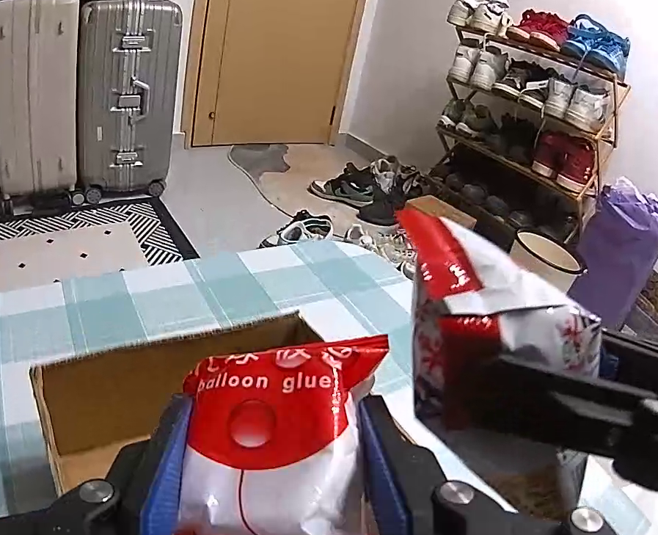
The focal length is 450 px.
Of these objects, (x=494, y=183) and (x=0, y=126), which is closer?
(x=0, y=126)

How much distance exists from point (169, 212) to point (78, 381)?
4.909 feet

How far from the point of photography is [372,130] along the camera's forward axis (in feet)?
8.783

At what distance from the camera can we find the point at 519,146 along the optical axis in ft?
5.563

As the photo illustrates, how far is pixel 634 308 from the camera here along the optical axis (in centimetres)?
151.5

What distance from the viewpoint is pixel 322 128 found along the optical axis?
274.4 cm

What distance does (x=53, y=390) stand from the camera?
10.81 inches

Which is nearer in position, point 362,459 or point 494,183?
point 362,459

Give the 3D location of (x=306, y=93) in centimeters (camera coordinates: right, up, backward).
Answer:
(-11.3, 102.6, -253.7)

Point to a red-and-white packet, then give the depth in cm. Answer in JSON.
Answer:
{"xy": [274, 461], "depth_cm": 9.6}

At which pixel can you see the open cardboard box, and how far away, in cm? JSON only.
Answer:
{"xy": [113, 409], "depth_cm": 31.6}

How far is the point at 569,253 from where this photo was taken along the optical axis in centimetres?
152.1

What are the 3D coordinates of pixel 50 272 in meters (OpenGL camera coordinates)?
(-0.859, -0.005, -1.215)

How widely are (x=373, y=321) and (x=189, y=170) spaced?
1.694 meters

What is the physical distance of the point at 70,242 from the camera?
1367 mm

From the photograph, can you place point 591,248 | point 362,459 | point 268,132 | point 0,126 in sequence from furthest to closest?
point 268,132 → point 591,248 → point 0,126 → point 362,459

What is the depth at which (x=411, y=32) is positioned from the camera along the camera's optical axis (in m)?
2.283

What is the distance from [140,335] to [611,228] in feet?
5.019

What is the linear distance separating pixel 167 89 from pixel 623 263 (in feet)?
5.790
